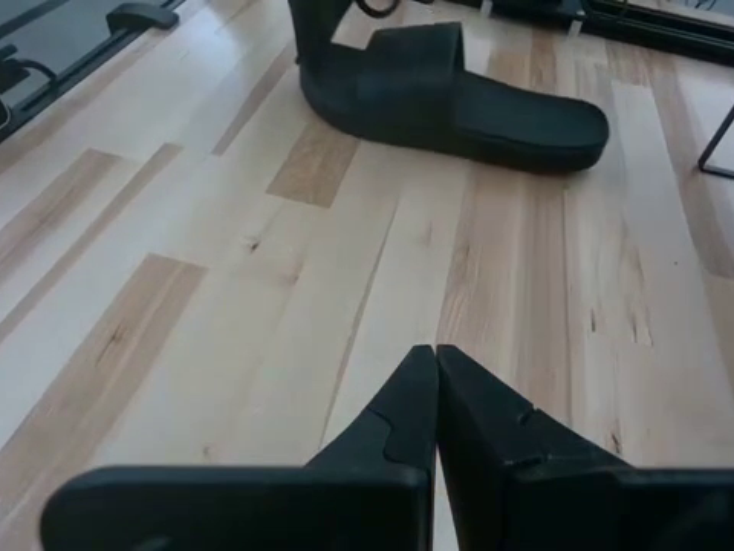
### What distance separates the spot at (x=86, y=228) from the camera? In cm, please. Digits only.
31.1

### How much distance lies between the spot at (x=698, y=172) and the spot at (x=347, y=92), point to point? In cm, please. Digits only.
31.4

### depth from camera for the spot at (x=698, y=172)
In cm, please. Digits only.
42.5

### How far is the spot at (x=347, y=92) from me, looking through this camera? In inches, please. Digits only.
15.9

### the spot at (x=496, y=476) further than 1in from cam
yes

